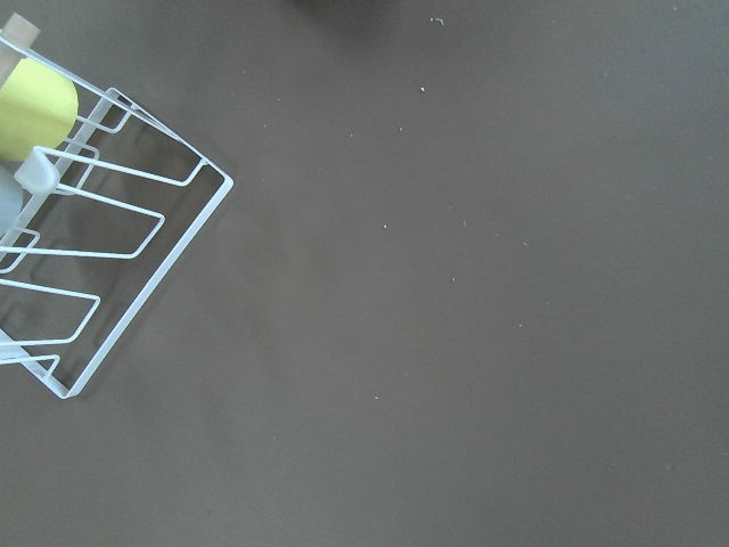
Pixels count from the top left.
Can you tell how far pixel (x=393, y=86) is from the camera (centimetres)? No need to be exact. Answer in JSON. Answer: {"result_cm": 41}
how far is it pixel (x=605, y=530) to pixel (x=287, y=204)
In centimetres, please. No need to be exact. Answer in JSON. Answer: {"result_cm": 34}
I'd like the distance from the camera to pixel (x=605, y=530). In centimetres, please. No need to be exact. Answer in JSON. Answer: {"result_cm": 38}
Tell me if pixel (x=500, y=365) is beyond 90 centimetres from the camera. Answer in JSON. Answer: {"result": false}
